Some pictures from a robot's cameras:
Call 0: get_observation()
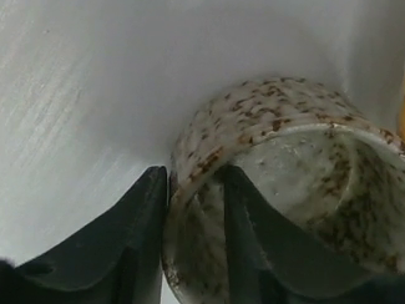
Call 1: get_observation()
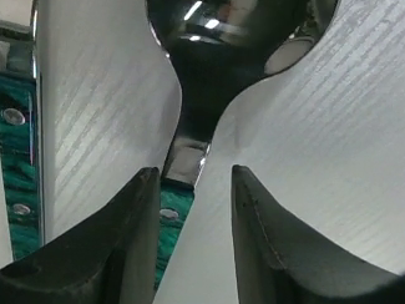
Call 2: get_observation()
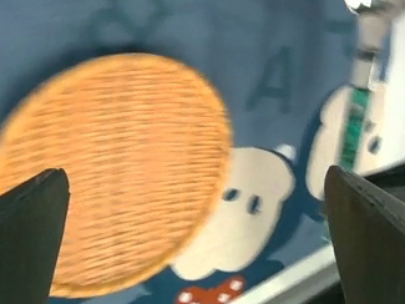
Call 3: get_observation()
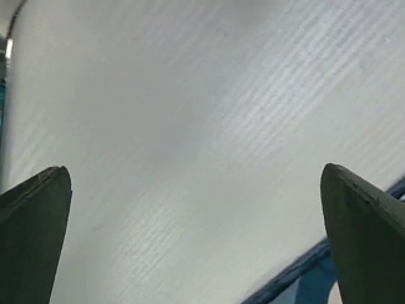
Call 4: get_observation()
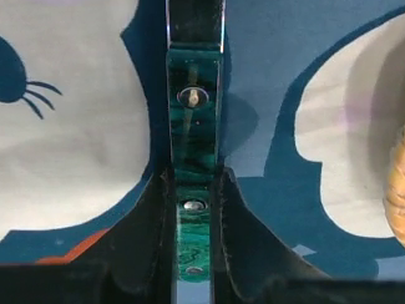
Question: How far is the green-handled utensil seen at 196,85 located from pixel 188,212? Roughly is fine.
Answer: 5 cm.

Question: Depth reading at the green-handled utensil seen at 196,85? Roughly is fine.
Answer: 11 cm.

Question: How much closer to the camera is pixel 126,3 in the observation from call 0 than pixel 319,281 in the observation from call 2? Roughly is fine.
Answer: 43 cm.

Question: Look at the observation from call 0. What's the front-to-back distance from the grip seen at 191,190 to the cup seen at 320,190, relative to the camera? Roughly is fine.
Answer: 4 cm.

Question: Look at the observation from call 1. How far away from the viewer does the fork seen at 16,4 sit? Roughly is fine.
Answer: 12 cm.

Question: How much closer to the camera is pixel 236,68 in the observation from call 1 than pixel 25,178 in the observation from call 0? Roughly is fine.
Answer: 3 cm.

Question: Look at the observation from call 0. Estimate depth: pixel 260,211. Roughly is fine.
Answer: 11 cm.

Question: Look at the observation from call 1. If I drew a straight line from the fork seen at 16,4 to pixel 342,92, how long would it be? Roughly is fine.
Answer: 9 cm.

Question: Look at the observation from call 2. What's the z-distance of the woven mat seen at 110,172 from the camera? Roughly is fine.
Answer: 34 cm.

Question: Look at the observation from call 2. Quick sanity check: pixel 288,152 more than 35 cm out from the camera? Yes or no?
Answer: Yes.

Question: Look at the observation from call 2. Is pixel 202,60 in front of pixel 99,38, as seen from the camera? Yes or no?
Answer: No.

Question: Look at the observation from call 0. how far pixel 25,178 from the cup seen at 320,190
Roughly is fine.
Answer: 9 cm.

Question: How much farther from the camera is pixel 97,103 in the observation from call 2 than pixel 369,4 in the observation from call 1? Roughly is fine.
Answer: 19 cm.

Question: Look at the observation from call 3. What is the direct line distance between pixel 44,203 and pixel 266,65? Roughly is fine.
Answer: 10 cm.

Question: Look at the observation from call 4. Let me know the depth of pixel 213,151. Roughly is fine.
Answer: 13 cm.

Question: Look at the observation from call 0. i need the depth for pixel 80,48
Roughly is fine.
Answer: 14 cm.

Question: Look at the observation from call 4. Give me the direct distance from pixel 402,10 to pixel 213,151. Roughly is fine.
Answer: 6 cm.

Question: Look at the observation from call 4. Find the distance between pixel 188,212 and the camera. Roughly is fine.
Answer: 14 cm.

